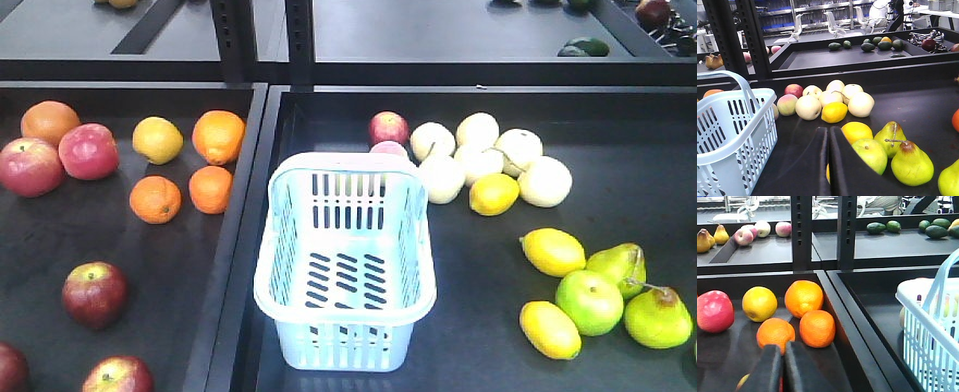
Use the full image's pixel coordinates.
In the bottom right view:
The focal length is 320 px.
L/R of the light-blue basket at pixel (943,338) w.r.t. gripper - Right
the raised black divider at pixel (853,338) L/R - Right
tool tip to the raised black divider at pixel (853,338) along axis - 370 millimeters
